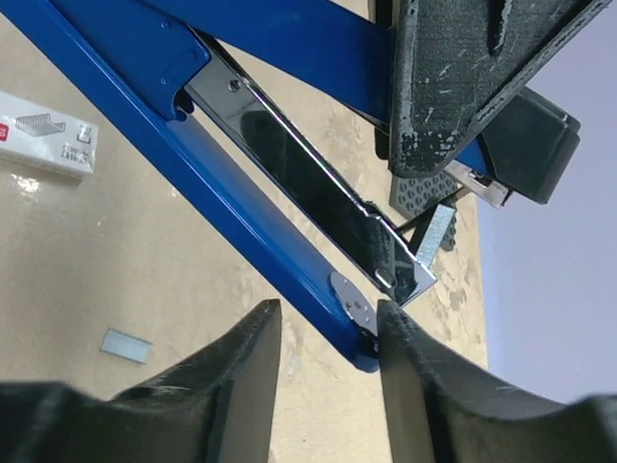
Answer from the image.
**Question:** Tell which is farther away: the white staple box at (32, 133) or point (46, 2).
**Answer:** The white staple box at (32, 133) is further away.

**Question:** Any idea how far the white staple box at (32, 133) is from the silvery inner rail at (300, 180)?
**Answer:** Around 18.2 centimeters, point to point.

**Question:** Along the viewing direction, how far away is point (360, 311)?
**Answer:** Roughly 13.7 centimeters.

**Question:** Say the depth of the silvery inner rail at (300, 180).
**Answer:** Maybe 12.7 centimeters.

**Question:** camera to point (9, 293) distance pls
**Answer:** Depth: 23.1 centimeters.

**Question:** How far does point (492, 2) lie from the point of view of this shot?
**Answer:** Point (492, 2) sits about 10.1 centimeters away.

